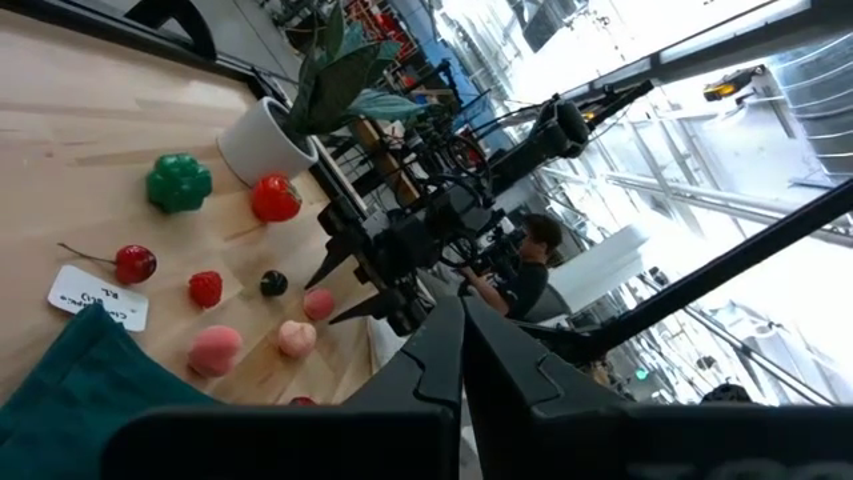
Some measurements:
The approach-axis offset between the TCP and the small red tomato located at 205,282 is 196 mm.
Only counting the approach direction, the red cherry located at 135,262 is forward of the fingertip plane by 157 mm.
The depth at the white tag is 246 mm.
To center on the red cherry located at 135,262, the arm must translate left.
